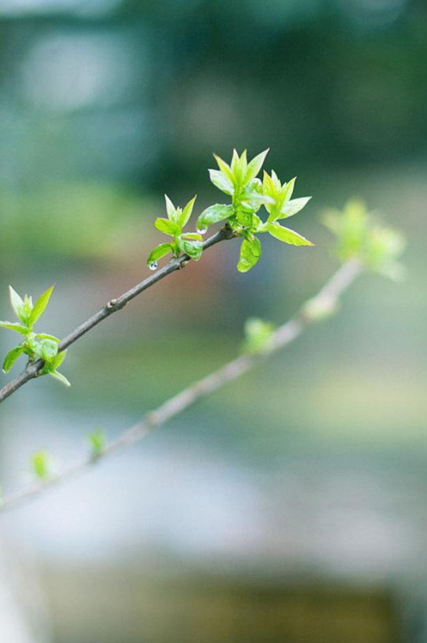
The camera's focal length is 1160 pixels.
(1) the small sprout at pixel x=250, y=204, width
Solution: 36 mm
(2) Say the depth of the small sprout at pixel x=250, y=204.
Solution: 358 mm
